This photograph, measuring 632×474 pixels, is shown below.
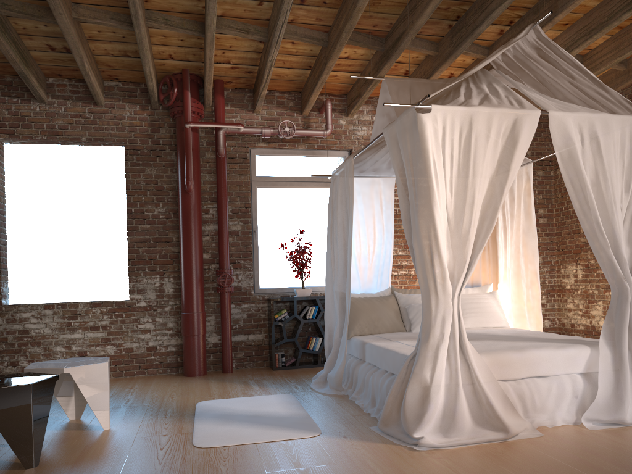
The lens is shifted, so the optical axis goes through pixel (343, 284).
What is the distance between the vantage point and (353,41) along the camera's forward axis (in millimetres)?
5296

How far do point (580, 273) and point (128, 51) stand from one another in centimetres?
600

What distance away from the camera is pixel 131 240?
6236 mm

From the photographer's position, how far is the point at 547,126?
7.65 meters

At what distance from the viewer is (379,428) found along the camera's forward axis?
360 cm

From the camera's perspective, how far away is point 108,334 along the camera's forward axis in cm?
617

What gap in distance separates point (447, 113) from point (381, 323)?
7.83 ft

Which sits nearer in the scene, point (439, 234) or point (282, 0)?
point (439, 234)

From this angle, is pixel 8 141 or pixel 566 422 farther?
pixel 8 141

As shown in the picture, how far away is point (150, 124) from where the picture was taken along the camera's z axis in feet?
20.6

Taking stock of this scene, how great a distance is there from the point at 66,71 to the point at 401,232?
168 inches

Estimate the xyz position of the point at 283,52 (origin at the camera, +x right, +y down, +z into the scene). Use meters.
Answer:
(-0.63, -2.42, 5.69)

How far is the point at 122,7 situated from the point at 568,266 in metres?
6.07

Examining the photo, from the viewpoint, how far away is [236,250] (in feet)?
21.5

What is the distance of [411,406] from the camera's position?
336 cm

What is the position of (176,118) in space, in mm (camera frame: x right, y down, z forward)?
(-1883, -1863, 6137)

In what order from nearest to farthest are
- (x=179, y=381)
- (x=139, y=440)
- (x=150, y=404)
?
(x=139, y=440) → (x=150, y=404) → (x=179, y=381)

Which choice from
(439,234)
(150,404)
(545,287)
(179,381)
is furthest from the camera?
(545,287)

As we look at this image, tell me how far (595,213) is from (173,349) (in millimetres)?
4710

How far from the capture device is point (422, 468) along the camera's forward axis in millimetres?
2904

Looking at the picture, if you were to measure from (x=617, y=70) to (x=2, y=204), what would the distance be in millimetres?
7165

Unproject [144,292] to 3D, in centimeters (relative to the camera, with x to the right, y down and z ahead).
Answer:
(-229, 10, 627)
